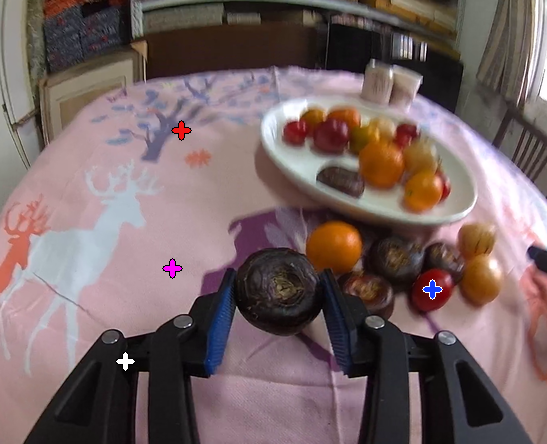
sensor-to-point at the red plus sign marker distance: 305mm
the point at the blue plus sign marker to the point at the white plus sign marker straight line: 167mm
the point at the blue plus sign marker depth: 133mm
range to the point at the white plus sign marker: 62mm
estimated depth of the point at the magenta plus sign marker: 161mm
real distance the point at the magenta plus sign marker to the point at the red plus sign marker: 220mm
